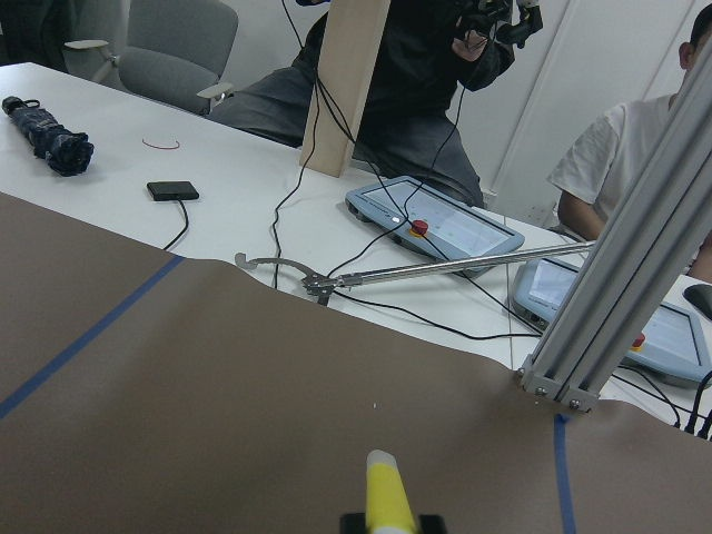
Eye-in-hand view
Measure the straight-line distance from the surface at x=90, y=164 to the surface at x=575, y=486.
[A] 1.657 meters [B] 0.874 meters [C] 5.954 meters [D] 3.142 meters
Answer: [B] 0.874 meters
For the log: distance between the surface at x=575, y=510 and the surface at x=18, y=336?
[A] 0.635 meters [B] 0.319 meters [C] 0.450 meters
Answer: [C] 0.450 meters
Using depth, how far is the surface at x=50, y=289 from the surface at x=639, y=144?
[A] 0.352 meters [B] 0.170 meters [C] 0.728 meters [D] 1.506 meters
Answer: [D] 1.506 meters
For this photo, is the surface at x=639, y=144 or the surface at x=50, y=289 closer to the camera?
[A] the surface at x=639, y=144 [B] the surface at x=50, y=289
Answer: [B] the surface at x=50, y=289
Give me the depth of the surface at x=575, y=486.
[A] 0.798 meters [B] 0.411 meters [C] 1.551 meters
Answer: [B] 0.411 meters
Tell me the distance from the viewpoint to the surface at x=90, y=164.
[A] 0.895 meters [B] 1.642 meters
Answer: [A] 0.895 meters
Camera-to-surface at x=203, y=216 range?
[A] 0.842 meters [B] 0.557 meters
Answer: [A] 0.842 meters
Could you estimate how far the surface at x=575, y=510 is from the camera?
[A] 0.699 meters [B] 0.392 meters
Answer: [B] 0.392 meters
